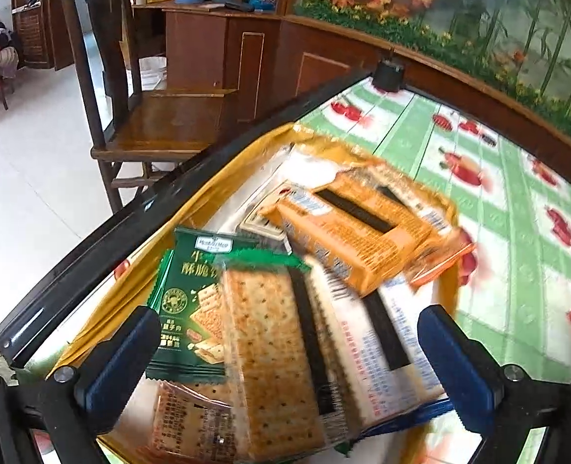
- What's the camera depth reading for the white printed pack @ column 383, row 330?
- 5.7 inches.
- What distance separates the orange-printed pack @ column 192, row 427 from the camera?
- 4.9 inches.
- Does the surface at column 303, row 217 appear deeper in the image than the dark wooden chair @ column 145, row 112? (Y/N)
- N.
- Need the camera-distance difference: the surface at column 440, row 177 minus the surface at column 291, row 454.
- 10.0 inches.
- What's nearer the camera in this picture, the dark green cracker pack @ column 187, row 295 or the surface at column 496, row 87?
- The dark green cracker pack @ column 187, row 295.
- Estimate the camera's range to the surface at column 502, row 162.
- 16.9 inches.
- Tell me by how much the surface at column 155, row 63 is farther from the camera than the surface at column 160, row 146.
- 31.2 inches.
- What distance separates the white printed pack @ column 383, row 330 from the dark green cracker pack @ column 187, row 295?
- 4.0 inches.
